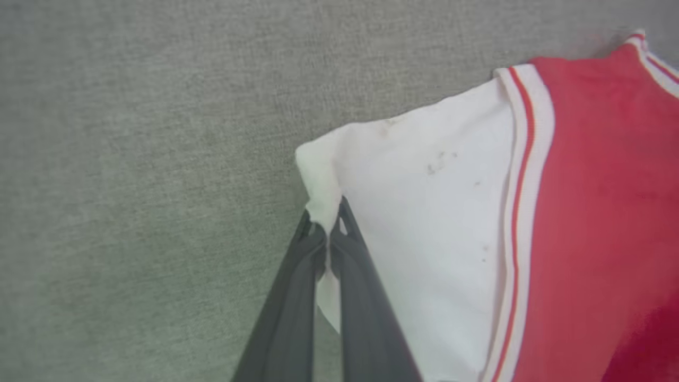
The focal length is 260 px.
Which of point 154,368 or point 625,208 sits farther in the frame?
point 625,208

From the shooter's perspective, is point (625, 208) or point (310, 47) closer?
point (310, 47)

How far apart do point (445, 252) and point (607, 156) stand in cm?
10.6

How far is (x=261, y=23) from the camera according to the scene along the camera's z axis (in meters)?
0.106

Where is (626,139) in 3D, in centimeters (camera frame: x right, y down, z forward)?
(15.8, -2.3, 13.3)

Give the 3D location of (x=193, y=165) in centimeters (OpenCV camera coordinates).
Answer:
(-5.8, -0.7, 10.3)

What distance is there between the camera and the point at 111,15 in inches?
3.87

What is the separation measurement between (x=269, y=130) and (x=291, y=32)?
0.042 m

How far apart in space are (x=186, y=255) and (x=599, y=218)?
8.00 inches

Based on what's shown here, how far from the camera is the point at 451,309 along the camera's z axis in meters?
0.123

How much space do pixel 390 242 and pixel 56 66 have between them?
0.506ft

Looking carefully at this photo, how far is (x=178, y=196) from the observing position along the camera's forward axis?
103mm

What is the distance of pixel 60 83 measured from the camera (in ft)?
0.315

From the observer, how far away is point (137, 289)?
10.1cm

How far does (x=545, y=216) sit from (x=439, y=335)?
0.260 feet

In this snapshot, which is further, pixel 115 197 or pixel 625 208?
pixel 625 208

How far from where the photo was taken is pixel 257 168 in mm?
106

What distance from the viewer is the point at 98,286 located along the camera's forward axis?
99 millimetres

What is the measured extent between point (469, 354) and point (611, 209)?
0.358ft

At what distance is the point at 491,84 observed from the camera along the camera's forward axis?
0.397 ft

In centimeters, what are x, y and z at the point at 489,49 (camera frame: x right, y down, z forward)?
(7.1, -6.3, 12.0)
